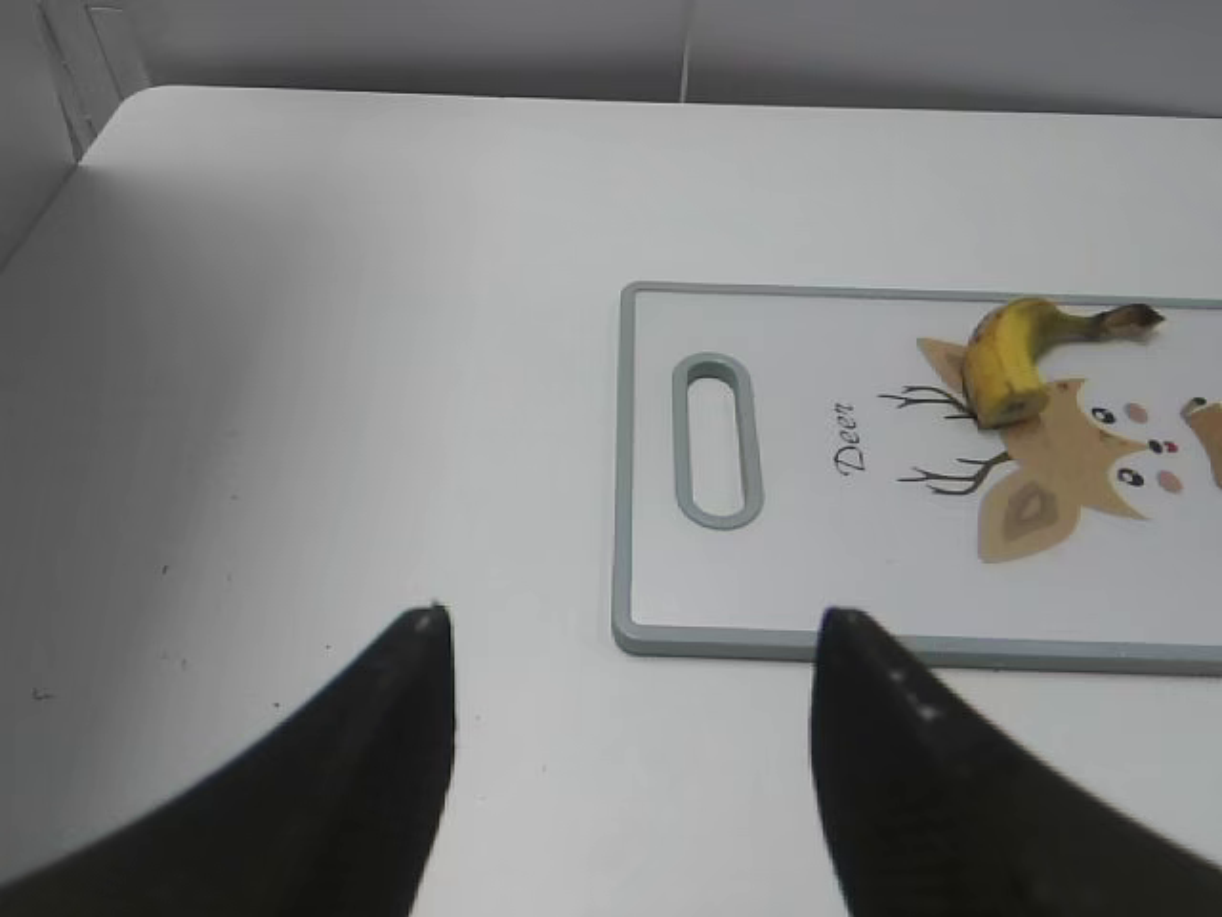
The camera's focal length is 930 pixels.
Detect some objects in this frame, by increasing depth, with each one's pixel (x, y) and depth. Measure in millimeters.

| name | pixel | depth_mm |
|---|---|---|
| white cutting board | [984, 575] | 406 |
| yellow banana | [1003, 384] | 443 |

